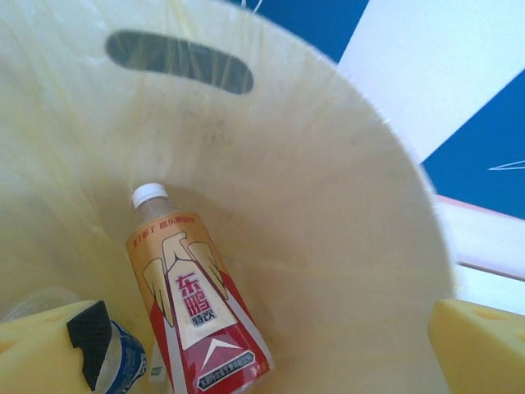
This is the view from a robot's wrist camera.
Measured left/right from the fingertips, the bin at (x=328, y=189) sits 3.6 cm right.
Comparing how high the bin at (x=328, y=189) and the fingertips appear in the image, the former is higher.
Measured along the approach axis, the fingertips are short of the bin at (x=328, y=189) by 10.2 cm.
